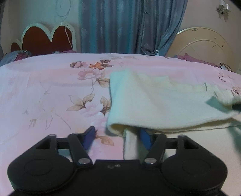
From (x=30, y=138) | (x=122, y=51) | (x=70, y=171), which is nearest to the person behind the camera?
(x=70, y=171)

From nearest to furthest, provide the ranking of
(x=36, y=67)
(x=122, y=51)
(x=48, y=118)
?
(x=48, y=118) → (x=36, y=67) → (x=122, y=51)

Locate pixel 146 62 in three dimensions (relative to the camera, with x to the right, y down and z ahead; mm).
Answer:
(94, -130, 346)

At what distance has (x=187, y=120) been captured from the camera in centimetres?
15.4

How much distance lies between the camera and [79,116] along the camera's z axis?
0.569 feet

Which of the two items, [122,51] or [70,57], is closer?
[70,57]

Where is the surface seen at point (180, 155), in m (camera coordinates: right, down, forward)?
(0.042, 0.036, 0.060)

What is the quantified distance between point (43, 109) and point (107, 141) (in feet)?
0.45

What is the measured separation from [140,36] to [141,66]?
115.7 cm

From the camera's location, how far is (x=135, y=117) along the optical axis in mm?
145

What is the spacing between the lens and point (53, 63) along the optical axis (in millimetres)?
317

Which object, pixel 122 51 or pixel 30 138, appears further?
pixel 122 51

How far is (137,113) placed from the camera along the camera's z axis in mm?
151

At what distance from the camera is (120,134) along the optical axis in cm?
14.4

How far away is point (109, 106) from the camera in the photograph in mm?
196

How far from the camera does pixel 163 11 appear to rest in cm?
100.3

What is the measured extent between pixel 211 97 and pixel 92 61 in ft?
1.16

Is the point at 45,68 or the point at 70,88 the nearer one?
the point at 70,88

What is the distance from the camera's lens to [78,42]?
51.05 inches

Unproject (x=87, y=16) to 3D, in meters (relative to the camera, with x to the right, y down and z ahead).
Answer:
(-0.376, -1.056, 1.053)

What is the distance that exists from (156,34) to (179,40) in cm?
36.4

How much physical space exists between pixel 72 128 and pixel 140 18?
143.9cm

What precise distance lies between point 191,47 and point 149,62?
4.964 feet
